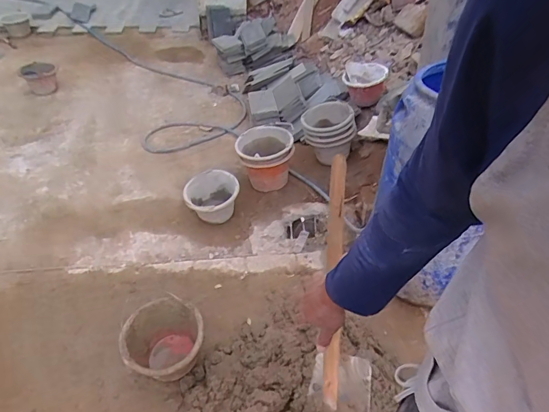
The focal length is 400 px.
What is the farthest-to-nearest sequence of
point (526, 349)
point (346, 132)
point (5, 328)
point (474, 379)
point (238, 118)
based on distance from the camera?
1. point (238, 118)
2. point (346, 132)
3. point (5, 328)
4. point (474, 379)
5. point (526, 349)

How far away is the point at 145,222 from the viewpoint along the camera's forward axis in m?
1.865

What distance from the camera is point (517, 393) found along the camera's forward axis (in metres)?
0.262

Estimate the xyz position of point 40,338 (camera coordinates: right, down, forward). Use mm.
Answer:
(-828, 468, 1403)

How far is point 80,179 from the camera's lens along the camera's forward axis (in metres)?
2.094

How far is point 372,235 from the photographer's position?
0.475 metres

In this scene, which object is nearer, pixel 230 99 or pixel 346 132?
pixel 346 132

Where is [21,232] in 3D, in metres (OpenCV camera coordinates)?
(-1.163, 0.122, 1.825)

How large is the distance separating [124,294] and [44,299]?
320mm

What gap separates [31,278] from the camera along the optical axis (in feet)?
5.257

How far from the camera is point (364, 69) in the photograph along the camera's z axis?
2.147 metres

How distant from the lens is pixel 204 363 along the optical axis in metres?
1.257

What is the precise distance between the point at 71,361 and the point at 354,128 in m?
1.555

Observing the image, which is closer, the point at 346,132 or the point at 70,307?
the point at 70,307

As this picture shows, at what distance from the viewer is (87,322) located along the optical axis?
4.753ft

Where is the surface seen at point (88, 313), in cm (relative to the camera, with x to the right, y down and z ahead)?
(-69.3, 40.1, 147.9)

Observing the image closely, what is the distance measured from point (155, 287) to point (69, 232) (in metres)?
0.566

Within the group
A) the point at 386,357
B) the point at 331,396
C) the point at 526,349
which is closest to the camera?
the point at 526,349

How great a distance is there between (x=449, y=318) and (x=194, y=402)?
98.9 cm

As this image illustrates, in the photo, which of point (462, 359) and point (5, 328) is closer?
point (462, 359)

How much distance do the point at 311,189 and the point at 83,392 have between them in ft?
4.111

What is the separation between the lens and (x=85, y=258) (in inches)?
66.80

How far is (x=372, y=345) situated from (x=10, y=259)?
59.82 inches
